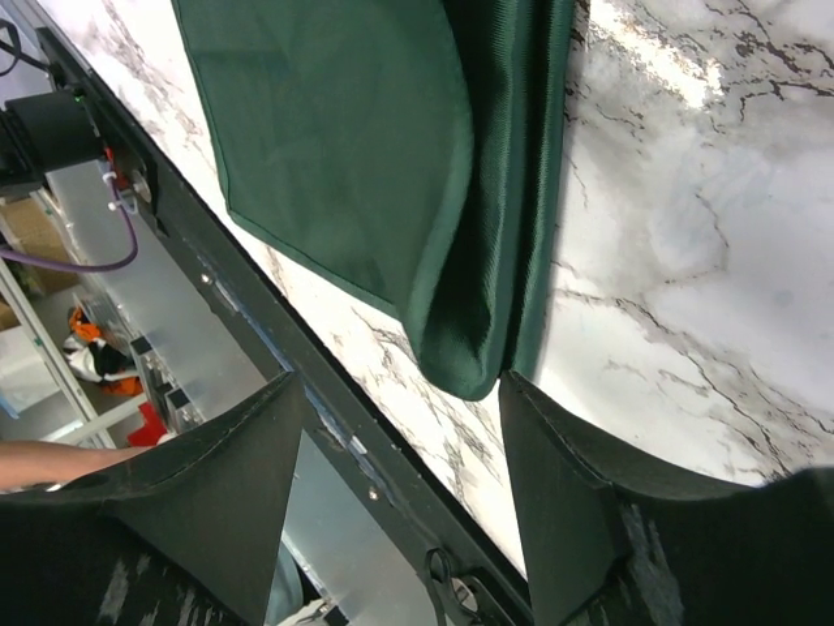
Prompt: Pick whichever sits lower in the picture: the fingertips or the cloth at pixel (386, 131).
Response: the fingertips

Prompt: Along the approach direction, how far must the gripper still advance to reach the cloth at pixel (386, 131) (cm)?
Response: approx. 9.7 centimetres

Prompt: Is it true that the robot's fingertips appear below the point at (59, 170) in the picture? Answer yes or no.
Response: yes

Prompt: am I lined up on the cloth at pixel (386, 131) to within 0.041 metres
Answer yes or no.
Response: yes

